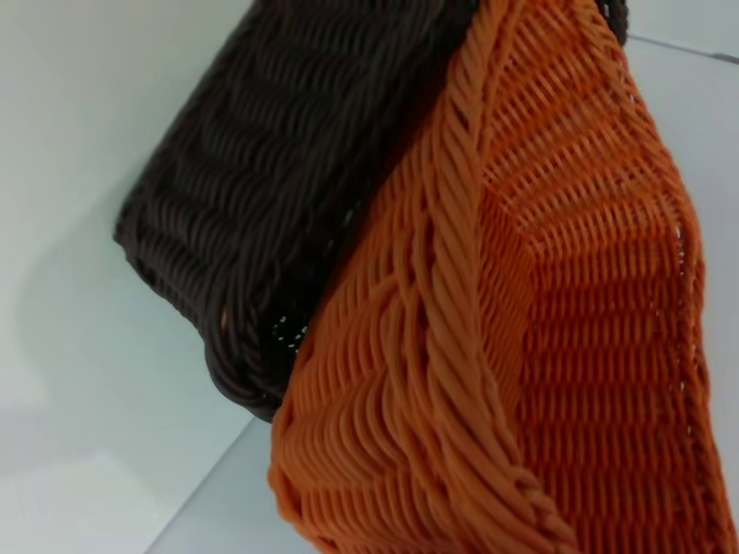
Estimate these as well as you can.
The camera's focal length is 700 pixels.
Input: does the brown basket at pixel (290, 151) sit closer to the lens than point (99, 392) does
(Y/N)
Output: Y
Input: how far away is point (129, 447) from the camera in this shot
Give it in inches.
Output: approximately 14.1 inches
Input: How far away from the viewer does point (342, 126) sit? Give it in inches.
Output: approximately 9.2 inches
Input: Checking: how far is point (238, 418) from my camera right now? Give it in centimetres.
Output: approximately 42.4 centimetres
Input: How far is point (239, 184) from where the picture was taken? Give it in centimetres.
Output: approximately 25.7 centimetres
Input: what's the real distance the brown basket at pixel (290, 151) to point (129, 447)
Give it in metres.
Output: approximately 0.194 metres
